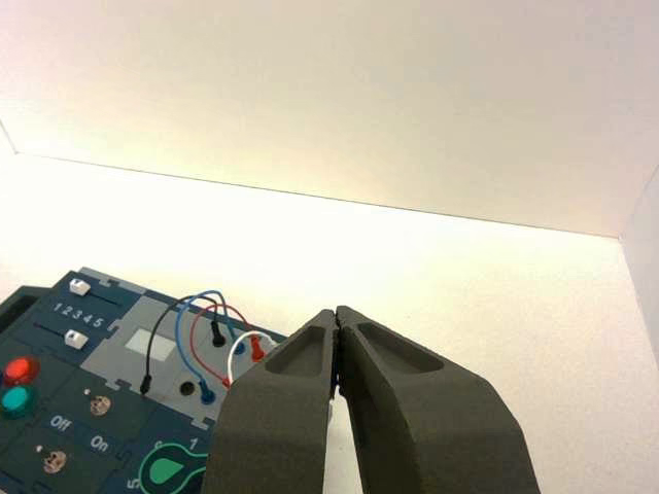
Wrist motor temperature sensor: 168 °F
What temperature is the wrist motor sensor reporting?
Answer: 168 °F
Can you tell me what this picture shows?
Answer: A dark two-fingered gripper points toward a pale surface with plain walls around it, next to a panel with sliders, buttons, a dial and several coloured cables.
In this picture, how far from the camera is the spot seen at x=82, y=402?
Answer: approximately 39.0 centimeters
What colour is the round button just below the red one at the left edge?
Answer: The button is green, with a slightly teal tint.
